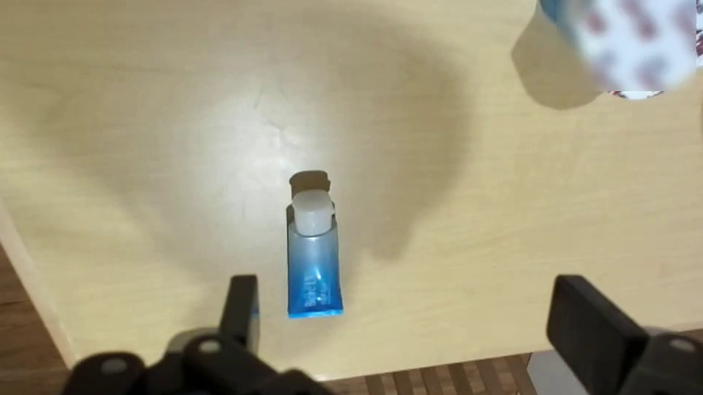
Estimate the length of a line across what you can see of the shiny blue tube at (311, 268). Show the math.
Real size ≈ 4.4 cm
Edges: (288, 270), (338, 266)
Size in pixels = √((338 − 288)² + (270 − 266)²) = 50 px
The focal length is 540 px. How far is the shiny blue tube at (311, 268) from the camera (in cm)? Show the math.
Distance from the camera = focal length × real size ÷ size in pixels = 540 × 4.4 ÷ 50 = 47.5 cm
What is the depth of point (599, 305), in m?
0.14
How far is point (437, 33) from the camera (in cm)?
36.6
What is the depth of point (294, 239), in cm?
44.1
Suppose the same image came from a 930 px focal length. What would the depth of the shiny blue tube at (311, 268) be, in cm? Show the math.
Distance from the camera = focal length × real size ÷ size in pixels = 930 × 4.4 ÷ 50 = 81.8 cm
